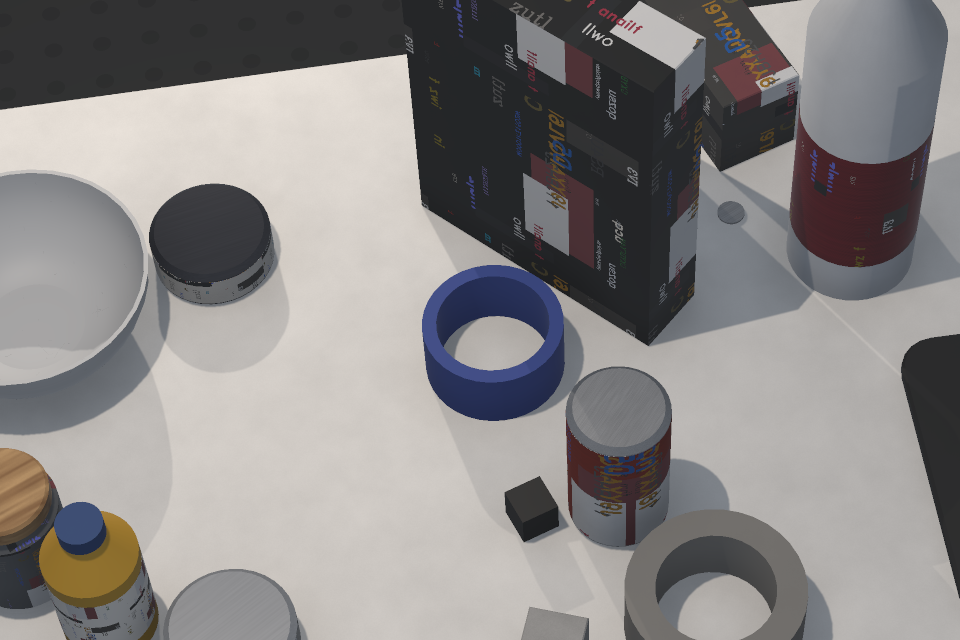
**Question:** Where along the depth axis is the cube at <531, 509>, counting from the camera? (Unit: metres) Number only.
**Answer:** 1.71

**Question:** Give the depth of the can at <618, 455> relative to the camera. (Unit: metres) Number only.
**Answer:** 1.62

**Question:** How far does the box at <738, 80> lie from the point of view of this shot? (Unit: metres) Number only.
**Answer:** 1.84

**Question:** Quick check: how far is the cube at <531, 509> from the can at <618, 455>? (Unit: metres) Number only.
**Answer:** 0.11

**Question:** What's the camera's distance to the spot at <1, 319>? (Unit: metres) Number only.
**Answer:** 1.84

